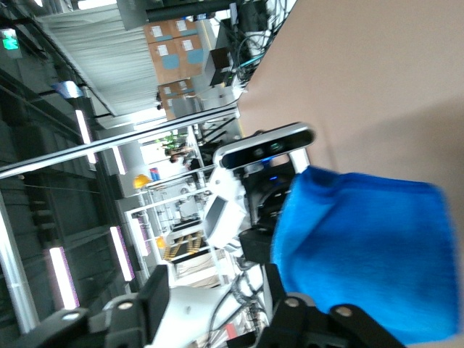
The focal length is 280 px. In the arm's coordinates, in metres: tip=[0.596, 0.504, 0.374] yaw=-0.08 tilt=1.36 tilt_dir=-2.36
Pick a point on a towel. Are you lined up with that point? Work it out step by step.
Towel: pixel (362, 254)
Going straight down, the gripper lands at: (434, 200)
Gap right in the image ≈ 0.013 m, after correcting for the viewing angle (in raw pixels, the point is left of the landing spot)
Gap up in the image ≈ -0.018 m
Image right, in the arm's axes = (cos(yaw), sin(yaw)) = (cos(-0.08), sin(-0.08)) = (0.997, -0.080)
Image up, in the arm's axes = (-sin(yaw), cos(yaw)) = (0.080, 0.997)
Move = gap right × image right + gap up × image up = 0.013 × (0.997, -0.080) + (-0.018) × (0.080, 0.997) = (0.012, -0.019) m
Target = tip + move = (0.596, 0.504) + (0.012, -0.019) = (0.608, 0.485) m
Length of the move = √(0.012² + (-0.019)²) = 0.022 m
Lined up (within 0.02 m)? 0.022 ≥ 0.02, so no
